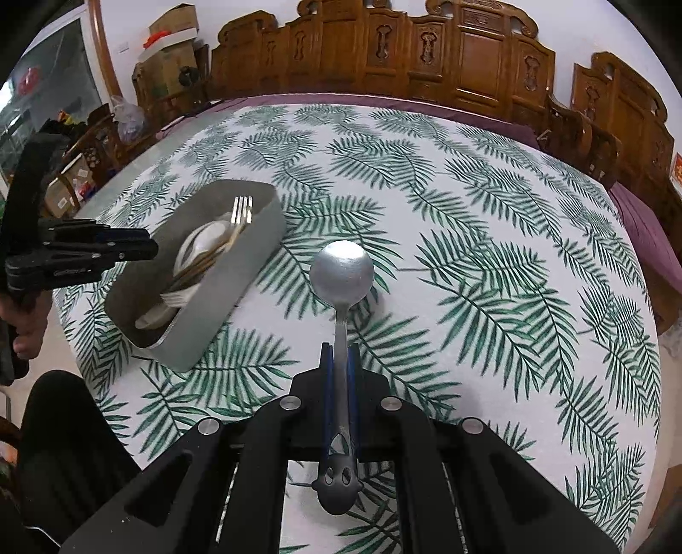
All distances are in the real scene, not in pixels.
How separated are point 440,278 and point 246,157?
1.348ft

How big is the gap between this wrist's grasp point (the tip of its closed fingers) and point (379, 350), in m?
0.082

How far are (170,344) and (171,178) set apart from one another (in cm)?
44.4

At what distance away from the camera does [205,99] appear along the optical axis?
1.384 metres

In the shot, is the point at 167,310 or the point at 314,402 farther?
the point at 167,310

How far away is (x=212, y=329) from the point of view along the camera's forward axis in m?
0.213

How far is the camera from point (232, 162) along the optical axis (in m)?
0.428

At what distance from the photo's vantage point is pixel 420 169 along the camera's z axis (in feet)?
1.172

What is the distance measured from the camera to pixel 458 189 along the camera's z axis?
32.2cm

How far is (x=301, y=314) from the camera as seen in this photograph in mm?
228

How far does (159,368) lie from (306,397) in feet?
0.674

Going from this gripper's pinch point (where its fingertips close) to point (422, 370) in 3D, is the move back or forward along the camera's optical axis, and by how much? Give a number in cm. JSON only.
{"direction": "forward", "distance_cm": 6.1}

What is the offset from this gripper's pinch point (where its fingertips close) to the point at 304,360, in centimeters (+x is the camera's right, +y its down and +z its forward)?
(-2.9, 2.2, 7.4)

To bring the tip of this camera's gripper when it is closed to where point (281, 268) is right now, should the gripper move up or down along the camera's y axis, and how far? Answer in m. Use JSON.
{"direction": "up", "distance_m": 0.056}

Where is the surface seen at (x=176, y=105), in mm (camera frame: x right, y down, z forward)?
(-1116, -1248, 1204)

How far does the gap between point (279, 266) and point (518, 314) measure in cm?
24.4

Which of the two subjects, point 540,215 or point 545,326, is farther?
point 540,215

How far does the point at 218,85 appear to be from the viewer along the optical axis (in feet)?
4.318

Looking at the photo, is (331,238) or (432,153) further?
(432,153)

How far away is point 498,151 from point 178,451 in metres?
0.597

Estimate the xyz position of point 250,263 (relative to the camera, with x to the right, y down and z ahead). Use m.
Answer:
(-0.085, -0.023, 0.242)

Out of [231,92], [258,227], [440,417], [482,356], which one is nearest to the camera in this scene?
[440,417]

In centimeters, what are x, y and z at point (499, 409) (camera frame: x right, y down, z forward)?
(12.6, 9.6, 16.3)

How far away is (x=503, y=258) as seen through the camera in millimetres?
248

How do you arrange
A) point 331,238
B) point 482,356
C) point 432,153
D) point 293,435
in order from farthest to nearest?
point 432,153, point 331,238, point 482,356, point 293,435

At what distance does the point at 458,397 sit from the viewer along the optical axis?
0.174 metres

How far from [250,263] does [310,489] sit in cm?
20.1
